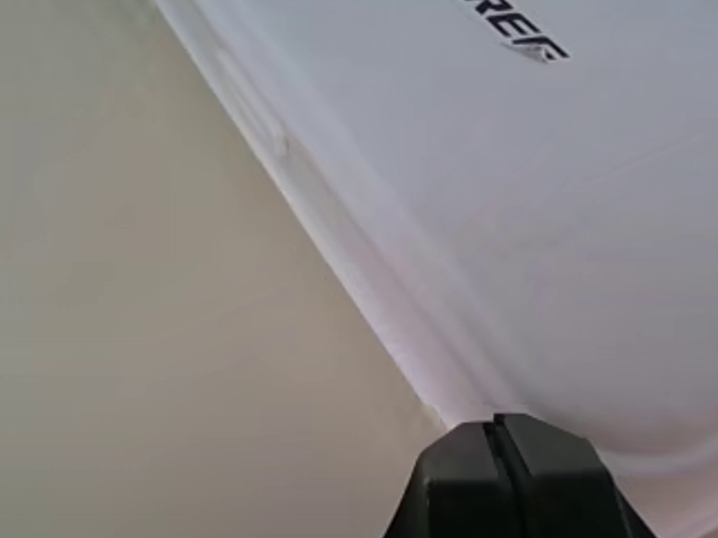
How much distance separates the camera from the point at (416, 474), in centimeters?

7.6 centimeters

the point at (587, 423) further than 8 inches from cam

no

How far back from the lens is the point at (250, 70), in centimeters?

14.7 centimeters

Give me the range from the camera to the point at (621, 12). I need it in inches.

5.5 inches

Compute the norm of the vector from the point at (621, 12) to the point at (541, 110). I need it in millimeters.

26 millimeters

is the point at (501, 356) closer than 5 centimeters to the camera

no

